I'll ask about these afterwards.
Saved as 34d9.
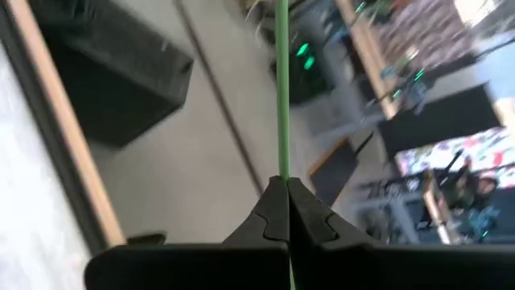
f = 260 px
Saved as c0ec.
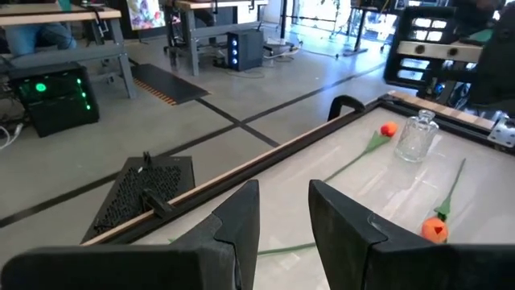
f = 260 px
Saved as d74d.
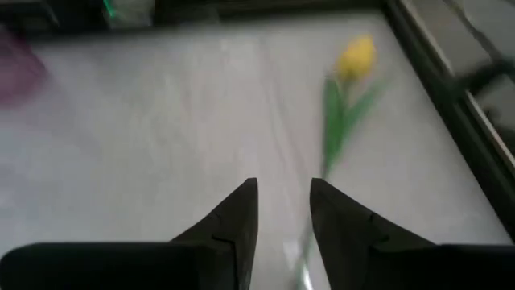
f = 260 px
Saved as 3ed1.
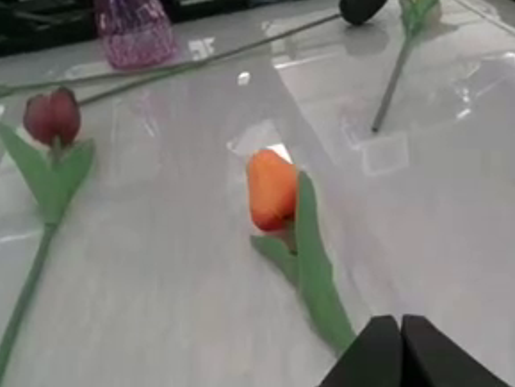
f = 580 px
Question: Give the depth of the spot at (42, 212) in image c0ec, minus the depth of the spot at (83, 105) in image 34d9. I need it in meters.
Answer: 0.59 m

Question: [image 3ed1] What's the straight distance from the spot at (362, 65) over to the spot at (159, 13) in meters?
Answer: 0.22 m

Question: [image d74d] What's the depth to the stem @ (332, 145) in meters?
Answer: 0.22 m

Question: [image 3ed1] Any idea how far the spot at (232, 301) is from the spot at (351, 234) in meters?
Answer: 0.07 m

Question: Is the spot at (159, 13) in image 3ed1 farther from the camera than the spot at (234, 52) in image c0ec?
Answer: No

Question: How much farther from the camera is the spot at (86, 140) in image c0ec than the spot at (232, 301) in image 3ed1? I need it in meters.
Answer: 1.81 m

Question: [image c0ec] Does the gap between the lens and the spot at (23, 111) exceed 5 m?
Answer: No

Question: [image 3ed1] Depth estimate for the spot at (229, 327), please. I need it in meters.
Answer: 0.27 m

